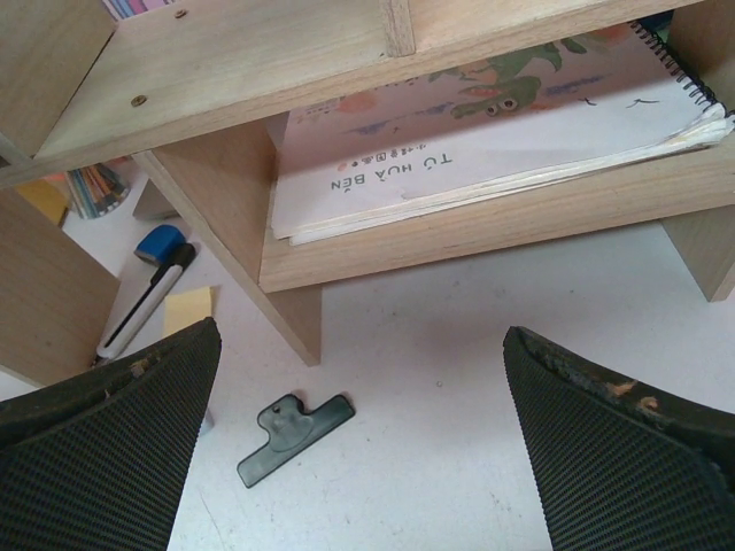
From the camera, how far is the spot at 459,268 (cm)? 42.1 cm or so.
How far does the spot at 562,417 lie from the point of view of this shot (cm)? It's 10.7 cm away.
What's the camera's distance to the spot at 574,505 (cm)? It's roughly 10.0 cm from the lens.
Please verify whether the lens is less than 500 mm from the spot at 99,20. Yep.
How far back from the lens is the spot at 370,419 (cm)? About 36.0 cm.
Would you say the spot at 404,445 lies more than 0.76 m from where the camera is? Nope.
